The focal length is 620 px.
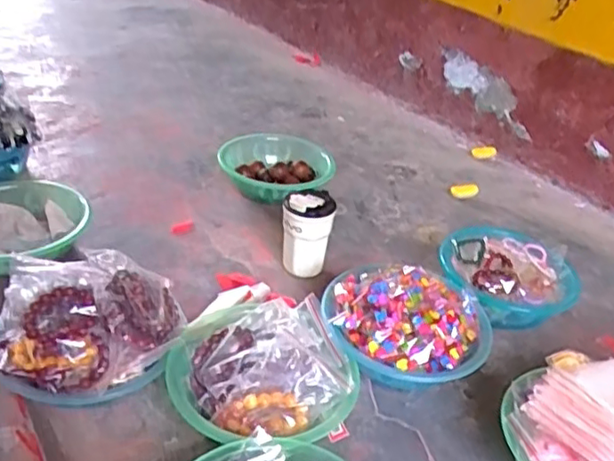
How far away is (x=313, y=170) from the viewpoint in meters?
1.285

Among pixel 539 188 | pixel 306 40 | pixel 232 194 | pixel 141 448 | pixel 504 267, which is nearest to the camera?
pixel 141 448

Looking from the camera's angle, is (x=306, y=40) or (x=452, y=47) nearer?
(x=452, y=47)

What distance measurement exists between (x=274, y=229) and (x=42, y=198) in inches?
16.81

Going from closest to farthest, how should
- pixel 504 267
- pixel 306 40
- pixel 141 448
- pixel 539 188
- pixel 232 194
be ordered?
pixel 141 448 < pixel 504 267 < pixel 232 194 < pixel 539 188 < pixel 306 40

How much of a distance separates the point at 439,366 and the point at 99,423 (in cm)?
44.7

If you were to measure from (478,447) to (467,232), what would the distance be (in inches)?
15.95

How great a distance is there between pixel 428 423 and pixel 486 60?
3.342 feet

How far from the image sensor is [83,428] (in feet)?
2.570

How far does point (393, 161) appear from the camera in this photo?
147.0cm

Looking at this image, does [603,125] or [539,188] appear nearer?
[603,125]

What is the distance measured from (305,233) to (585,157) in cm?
75.0

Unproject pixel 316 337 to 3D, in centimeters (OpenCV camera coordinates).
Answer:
(1.2, 14.2, 82.1)

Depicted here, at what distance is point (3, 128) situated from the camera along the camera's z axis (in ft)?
4.156

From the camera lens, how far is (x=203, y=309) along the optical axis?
997mm

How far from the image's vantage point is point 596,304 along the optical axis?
106.3cm

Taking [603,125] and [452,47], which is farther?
[452,47]

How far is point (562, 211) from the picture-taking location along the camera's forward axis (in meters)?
1.392

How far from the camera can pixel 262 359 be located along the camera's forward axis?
78.1 centimetres

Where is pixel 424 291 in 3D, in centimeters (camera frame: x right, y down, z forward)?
(16.7, 8.7, 88.8)

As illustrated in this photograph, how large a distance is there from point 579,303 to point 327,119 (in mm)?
820

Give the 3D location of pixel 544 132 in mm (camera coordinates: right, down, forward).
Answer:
(556, -231, 1455)

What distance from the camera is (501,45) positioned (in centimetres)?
146.5
